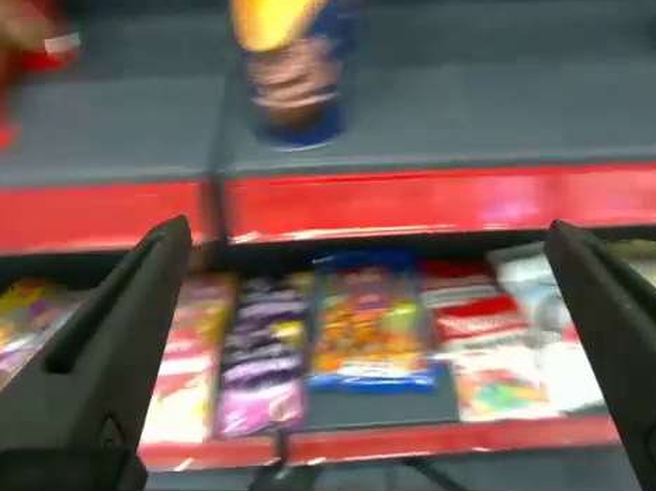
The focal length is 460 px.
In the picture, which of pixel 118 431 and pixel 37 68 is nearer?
pixel 118 431

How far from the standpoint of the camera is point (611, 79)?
1.201 ft

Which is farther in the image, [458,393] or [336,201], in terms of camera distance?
[458,393]

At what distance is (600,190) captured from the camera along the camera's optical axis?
291 millimetres

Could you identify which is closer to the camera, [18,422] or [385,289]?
[18,422]

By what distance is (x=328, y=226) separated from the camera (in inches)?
11.53

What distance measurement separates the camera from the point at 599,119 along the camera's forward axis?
321 mm

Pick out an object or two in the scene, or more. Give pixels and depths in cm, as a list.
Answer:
- navy can [295, 65]: 26.5 cm

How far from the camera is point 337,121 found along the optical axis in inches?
11.92

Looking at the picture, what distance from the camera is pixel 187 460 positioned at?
23.27 inches

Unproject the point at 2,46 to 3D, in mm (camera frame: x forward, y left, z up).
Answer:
(410, 285, 174)

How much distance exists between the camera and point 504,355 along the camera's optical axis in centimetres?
61.7

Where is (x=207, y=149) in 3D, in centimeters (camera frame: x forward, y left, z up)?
(30.8, 8.0, 6.4)

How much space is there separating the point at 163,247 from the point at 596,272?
0.100m

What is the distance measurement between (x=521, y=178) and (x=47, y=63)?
1.347 feet

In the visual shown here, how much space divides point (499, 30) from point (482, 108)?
163 millimetres

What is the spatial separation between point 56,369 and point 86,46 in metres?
0.461

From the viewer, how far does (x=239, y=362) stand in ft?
2.095
